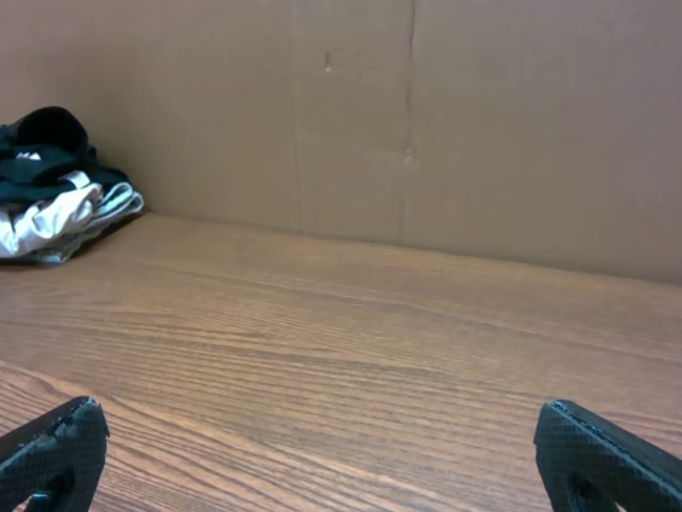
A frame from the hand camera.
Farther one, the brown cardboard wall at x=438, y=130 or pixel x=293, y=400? The brown cardboard wall at x=438, y=130 is further.
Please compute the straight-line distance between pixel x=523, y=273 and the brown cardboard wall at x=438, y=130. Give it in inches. That's roughly 8.1 in.
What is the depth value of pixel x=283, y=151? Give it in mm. Roughly 630 mm.
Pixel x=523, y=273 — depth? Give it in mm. Around 582 mm.
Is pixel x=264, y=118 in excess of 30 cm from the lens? Yes
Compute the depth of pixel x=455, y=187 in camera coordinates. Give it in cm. Close to 58.9 cm.
